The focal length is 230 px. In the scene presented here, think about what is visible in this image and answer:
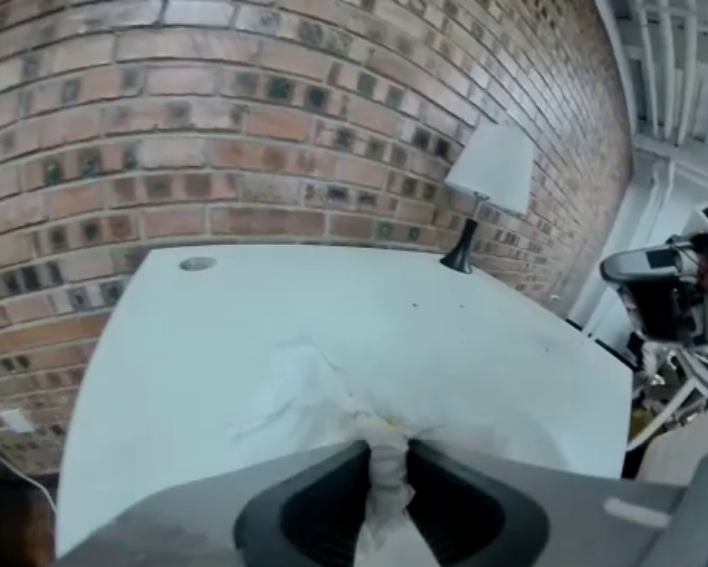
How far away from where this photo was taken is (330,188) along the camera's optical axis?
1.641ft

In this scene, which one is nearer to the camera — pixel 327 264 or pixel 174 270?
pixel 174 270

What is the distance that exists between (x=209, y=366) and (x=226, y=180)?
0.36 meters

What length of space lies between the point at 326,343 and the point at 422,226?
0.53m

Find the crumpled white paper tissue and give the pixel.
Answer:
(301, 392)

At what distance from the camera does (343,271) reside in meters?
0.41

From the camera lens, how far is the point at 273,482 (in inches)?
2.28

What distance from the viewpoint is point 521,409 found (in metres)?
0.18

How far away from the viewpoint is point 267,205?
1.498 ft

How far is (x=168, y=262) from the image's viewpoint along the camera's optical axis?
1.110 feet

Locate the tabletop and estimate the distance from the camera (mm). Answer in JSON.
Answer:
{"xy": [264, 299], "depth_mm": 289}

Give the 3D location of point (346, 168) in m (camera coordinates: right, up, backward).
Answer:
(-0.019, 0.248, -0.494)

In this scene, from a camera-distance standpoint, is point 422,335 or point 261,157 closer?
point 422,335

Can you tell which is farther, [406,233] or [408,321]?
[406,233]

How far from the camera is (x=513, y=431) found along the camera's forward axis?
0.16 meters

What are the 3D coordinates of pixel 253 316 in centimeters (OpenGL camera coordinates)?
(-11.3, -3.5, -25.4)

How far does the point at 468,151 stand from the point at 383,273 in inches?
14.45

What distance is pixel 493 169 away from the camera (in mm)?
449

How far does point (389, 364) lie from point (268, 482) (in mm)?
175
